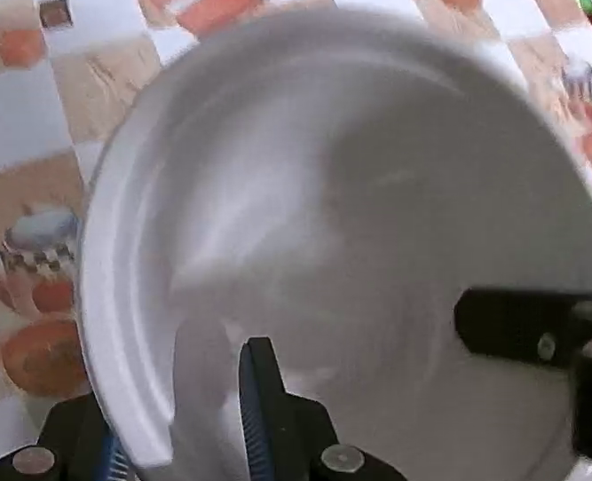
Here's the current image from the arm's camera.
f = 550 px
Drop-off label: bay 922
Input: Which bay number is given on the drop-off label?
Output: The drop-off label gives bay 922.
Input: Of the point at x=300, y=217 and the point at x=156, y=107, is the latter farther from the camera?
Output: no
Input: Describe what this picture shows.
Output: A wrist-camera view looks down into a large, round, whitish container on a surface with a colourful checked pattern, with black gripper parts in the foreground.
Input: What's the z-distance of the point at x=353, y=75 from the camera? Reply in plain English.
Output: The point at x=353, y=75 lies at roughly 14.2 centimeters from the camera.
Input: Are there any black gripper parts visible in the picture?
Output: Yes, there are.
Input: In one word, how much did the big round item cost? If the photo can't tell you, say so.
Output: Unknown
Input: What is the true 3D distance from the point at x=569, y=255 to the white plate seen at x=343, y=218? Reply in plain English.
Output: The distance from the point at x=569, y=255 to the white plate seen at x=343, y=218 is 6.7 centimeters.
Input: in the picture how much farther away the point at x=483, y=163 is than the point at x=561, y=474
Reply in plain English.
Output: Along the optical axis, the point at x=483, y=163 is offset behind the point at x=561, y=474 by 3.8 centimeters.
